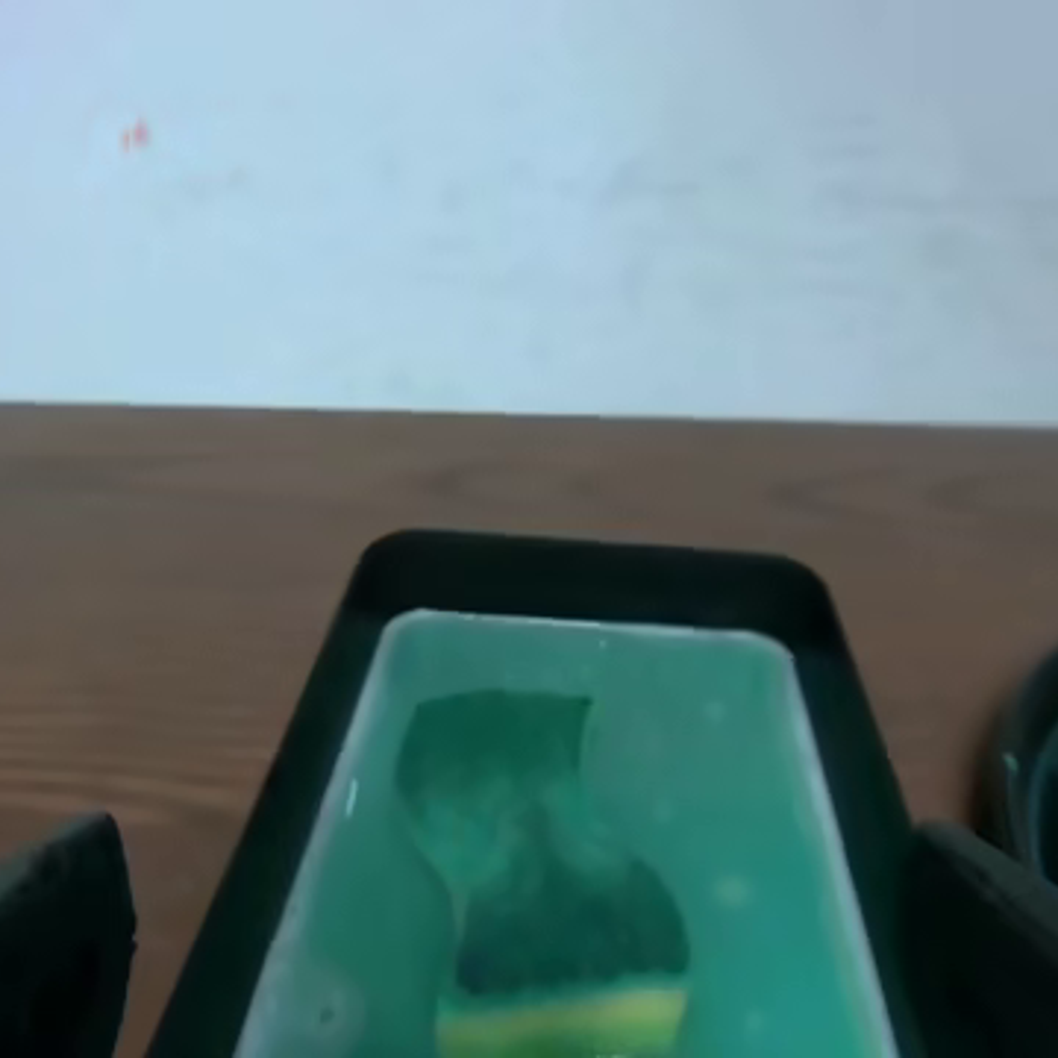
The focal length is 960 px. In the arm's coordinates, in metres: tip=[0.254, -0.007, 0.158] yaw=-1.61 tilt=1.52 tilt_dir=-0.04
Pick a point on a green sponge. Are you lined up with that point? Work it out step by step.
Green sponge: at (568, 983)
Where the gripper would land, going straight down: below the picture
Offset right in the picture ≈ 0.021 m
Offset up in the picture ≈ 0.084 m
Picture right, in the arm's axes = (cos(yaw), sin(yaw)) = (cos(-1.61), sin(-1.61)) = (-0.039, -0.999)
Picture up, in the arm's axes = (-sin(yaw), cos(yaw)) = (0.999, -0.039)
Move = offset right · picture right + offset up · picture up = 0.021 · (-0.039, -0.999) + 0.084 · (0.999, -0.039) = (0.083, -0.024) m
Target = tip + move = (0.254, -0.007) + (0.083, -0.024) = (0.337, -0.031) m
Length of the move = √(0.083² + (-0.024)²) = 0.086 m
Lined up (within 0.02 m)? 0.086 ≥ 0.02, so no
